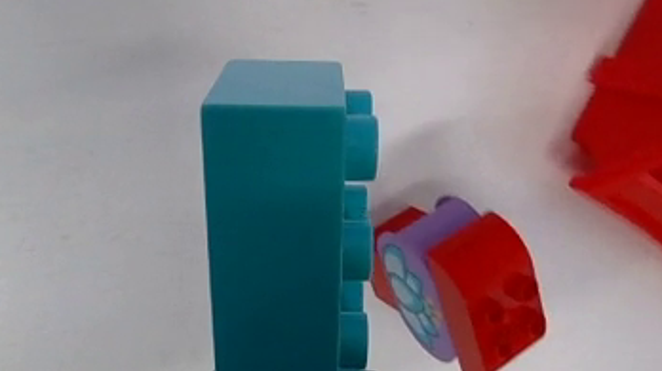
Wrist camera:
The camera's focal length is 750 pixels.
Which half of the frame is the worse place to drop a tool that must not touch the red brick located at (x=482, y=288), right or left? right
Suppose both were swapped for identical balls at the same spots. Which ball would appear tinier, the red brick located at (x=482, y=288) or the teal brick located at (x=278, y=269)? the red brick
If you rotated the image a full 360 degrees, which side of the teal brick located at (x=278, y=269) would the red brick located at (x=482, y=288) be on, right or left? right
